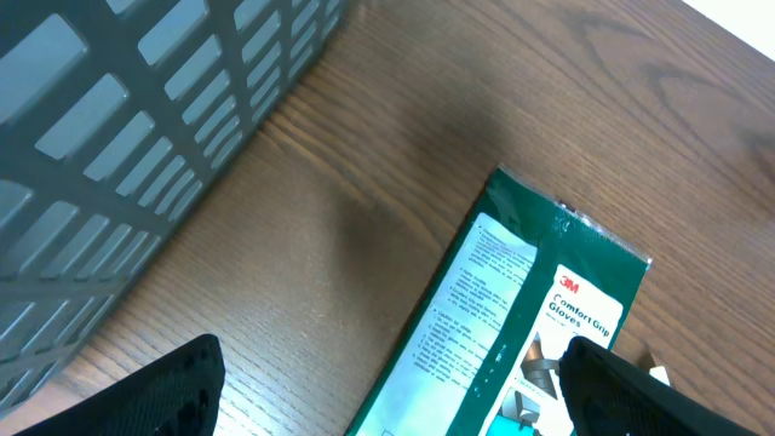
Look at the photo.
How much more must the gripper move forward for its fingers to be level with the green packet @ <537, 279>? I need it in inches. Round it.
6in
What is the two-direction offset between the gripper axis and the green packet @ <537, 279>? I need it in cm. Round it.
Right by 11cm; down by 9cm
